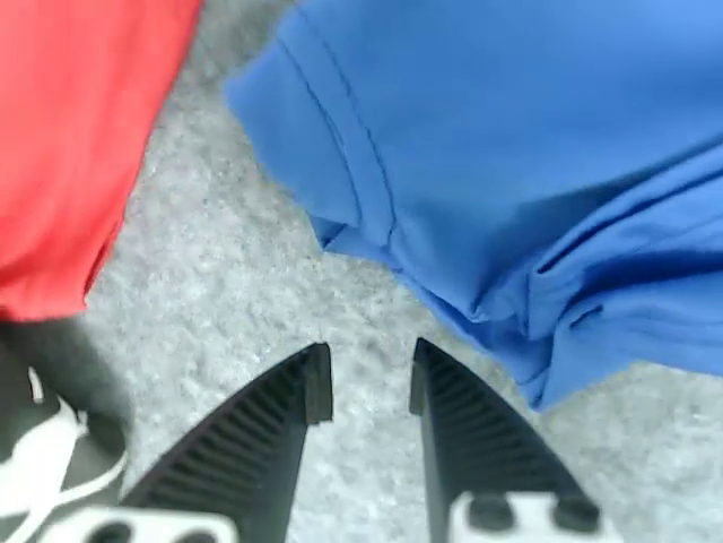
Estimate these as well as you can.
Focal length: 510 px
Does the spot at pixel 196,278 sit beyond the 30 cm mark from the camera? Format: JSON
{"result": false}
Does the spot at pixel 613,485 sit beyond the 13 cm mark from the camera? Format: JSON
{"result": true}
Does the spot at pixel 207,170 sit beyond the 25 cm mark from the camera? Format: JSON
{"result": false}
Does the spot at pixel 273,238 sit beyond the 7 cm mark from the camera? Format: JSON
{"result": true}
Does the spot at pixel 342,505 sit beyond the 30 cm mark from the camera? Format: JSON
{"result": false}
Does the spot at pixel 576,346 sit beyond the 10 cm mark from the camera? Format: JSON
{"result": true}
